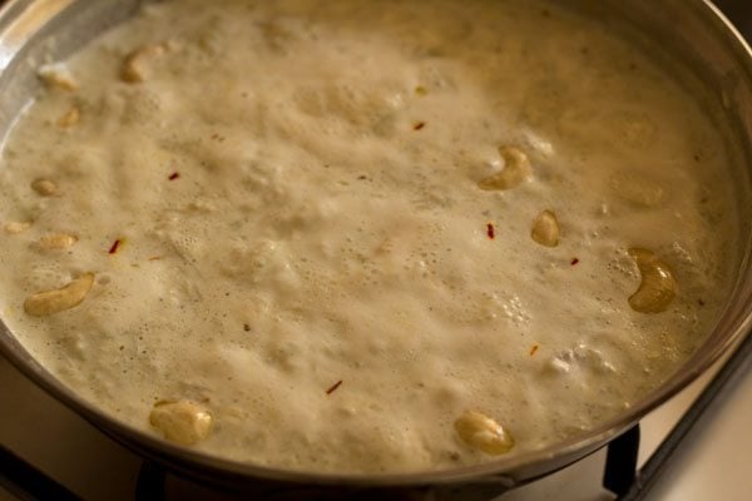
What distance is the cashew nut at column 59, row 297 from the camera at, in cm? It's roughly 52.9 cm from the lens.
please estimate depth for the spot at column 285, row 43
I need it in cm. About 63.9 cm.
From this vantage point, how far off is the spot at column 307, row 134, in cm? That's 59.4 cm.
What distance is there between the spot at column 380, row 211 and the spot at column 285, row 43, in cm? Just about 11.5 cm.
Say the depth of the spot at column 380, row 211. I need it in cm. About 56.2 cm.
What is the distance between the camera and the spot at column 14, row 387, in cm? Looks like 54.9 cm.
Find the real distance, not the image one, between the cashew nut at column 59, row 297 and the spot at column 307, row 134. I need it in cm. Roughly 12.3 cm.
